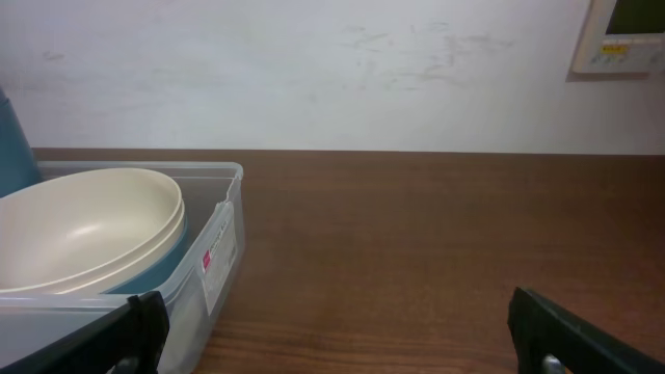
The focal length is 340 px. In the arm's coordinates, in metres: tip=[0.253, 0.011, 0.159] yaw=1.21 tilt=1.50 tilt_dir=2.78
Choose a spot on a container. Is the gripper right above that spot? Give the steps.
Container: at (40, 317)
Where the gripper would land: below the image
Gap right in the image ≈ -0.177 m
Gap up in the image ≈ 0.073 m
Image right, in the arm's axes = (cos(yaw), sin(yaw)) = (cos(1.21), sin(1.21)) = (0.353, 0.936)
Image up, in the arm's axes = (-sin(yaw), cos(yaw)) = (-0.936, 0.353)
Move = gap right × image right + gap up × image up = -0.177 × (0.353, 0.936) + 0.073 × (-0.936, 0.353) = (-0.131, -0.140) m
Goal = tip + move = (0.253, 0.011) + (-0.131, -0.140) = (0.122, -0.129) m
Distance to move = √((-0.131)² + (-0.140)²) = 0.192 m
Lined up (within 0.02 m)? 0.192 ≥ 0.02, so no
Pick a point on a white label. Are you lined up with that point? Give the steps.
White label: at (218, 260)
Where the gripper would land: below the image
Gap right in the image ≈ -0.097 m
Gap up in the image ≈ 0.154 m
Image right, in the arm's axes = (cos(yaw), sin(yaw)) = (cos(1.21), sin(1.21)) = (0.353, 0.936)
Image up, in the arm's axes = (-sin(yaw), cos(yaw)) = (-0.936, 0.353)
Move = gap right × image right + gap up × image up = -0.097 × (0.353, 0.936) + 0.154 × (-0.936, 0.353) = (-0.178, -0.036) m
Goal = tip + move = (0.253, 0.011) + (-0.178, -0.036) = (0.075, -0.025) m
Distance to move = √((-0.178)² + (-0.036)²) = 0.182 m
Lined up (within 0.02 m)? 0.182 ≥ 0.02, so no
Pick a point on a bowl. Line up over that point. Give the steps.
Bowl: at (98, 217)
Where the gripper would land: below the image
Gap right in the image ≈ -0.245 m
Gap up in the image ≈ 0.225 m
Image right, in the arm's axes = (cos(yaw), sin(yaw)) = (cos(1.21), sin(1.21)) = (0.353, 0.936)
Image up, in the arm's axes = (-sin(yaw), cos(yaw)) = (-0.936, 0.353)
Move = gap right × image right + gap up × image up = -0.245 × (0.353, 0.936) + 0.225 × (-0.936, 0.353) = (-0.297, -0.150) m
Goal = tip + move = (0.253, 0.011) + (-0.297, -0.150) = (-0.044, -0.139) m
Distance to move = √((-0.297)² + (-0.150)²) = 0.333 m
Lined up to begin with (within 0.02 m)? 0.333 ≥ 0.02, so no
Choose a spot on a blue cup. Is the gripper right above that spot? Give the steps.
Blue cup: at (19, 171)
Where the gripper would land: below the image
Gap right in the image ≈ -0.301 m
Gap up in the image ≈ 0.222 m
Image right, in the arm's axes = (cos(yaw), sin(yaw)) = (cos(1.21), sin(1.21)) = (0.353, 0.936)
Image up, in the arm's axes = (-sin(yaw), cos(yaw)) = (-0.936, 0.353)
Move = gap right × image right + gap up × image up = -0.301 × (0.353, 0.936) + 0.222 × (-0.936, 0.353) = (-0.314, -0.203) m
Goal = tip + move = (0.253, 0.011) + (-0.314, -0.203) = (-0.061, -0.192) m
Distance to move = √((-0.314)² + (-0.203)²) = 0.374 m
Lined up (within 0.02 m)? 0.374 ≥ 0.02, so no
